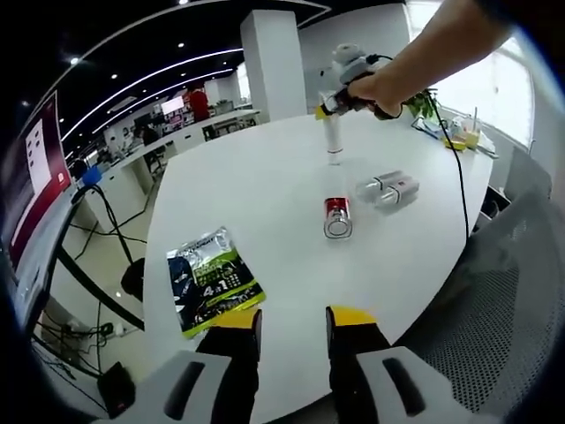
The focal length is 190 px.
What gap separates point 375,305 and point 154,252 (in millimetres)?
373

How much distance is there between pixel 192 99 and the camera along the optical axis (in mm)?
3090

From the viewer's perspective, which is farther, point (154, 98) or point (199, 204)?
point (154, 98)

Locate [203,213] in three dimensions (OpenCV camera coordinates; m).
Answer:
(-0.182, -0.021, 0.357)

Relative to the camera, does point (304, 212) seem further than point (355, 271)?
Yes

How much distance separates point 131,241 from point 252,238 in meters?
2.237

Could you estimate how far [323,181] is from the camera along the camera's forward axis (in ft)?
1.276

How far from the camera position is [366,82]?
22.3 cm

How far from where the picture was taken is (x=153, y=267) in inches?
10.13

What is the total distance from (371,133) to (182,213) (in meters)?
0.747

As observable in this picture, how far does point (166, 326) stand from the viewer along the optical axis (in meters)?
0.175

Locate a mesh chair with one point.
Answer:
(494, 291)

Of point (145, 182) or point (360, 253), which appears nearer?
point (360, 253)

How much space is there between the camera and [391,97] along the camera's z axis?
0.709ft

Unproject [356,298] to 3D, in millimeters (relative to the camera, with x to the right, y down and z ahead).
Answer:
(73, 84, 189)

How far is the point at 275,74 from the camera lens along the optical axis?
2.131 metres

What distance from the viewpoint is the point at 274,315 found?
0.186 metres

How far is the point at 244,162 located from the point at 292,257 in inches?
15.95

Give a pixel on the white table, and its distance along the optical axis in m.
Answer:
(265,185), 0.407 m
